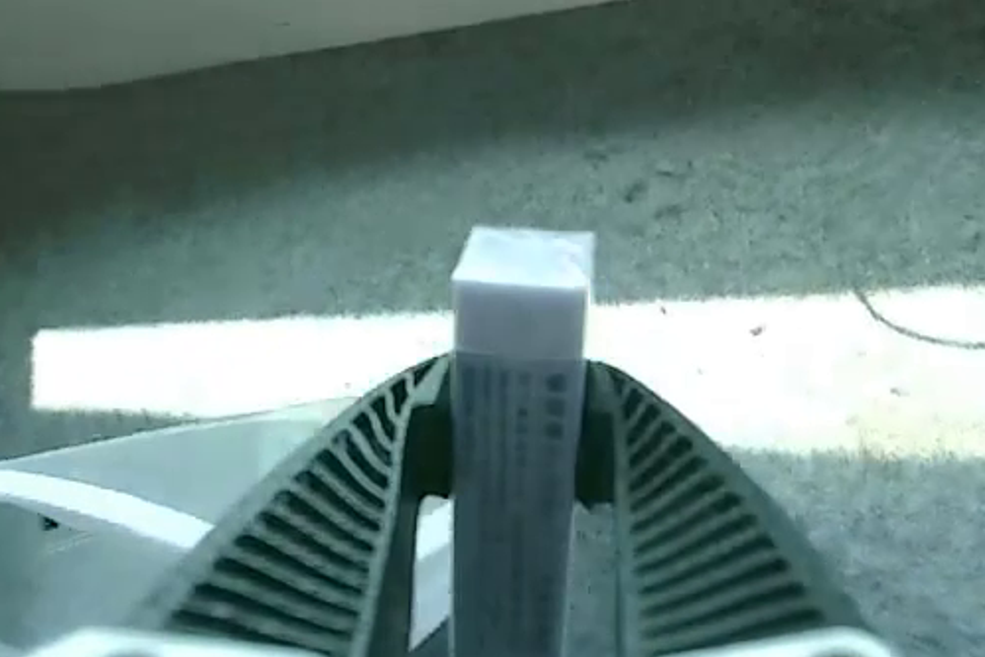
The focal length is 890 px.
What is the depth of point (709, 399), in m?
0.350
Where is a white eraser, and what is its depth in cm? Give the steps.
Position in the image: (500, 427)
Endpoints: (454, 447), (574, 456)
Size in the image = sqrt((574 - 454)^2 + (456 - 447)^2) = 120 px
True size ≈ 1.6 cm
Distance = focal length * true size / size in the image = 890 * 1.6 / 120 = 11.9 cm
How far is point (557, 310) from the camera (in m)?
0.111
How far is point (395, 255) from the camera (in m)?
0.449
